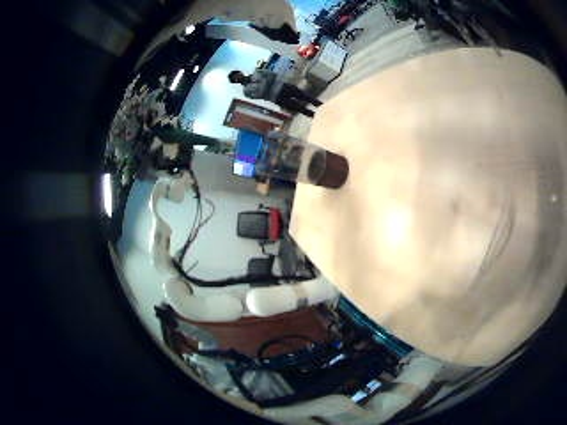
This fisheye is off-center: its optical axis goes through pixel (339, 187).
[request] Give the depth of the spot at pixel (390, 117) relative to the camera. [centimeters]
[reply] 32.1 cm
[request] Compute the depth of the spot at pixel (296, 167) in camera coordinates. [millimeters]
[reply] 316 mm
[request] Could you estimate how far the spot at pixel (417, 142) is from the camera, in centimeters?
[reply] 25.9 cm
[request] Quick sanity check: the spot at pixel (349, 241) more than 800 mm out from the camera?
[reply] nope
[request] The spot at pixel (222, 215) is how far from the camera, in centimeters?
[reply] 175.6 cm
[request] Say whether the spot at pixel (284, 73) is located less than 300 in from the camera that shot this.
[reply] yep
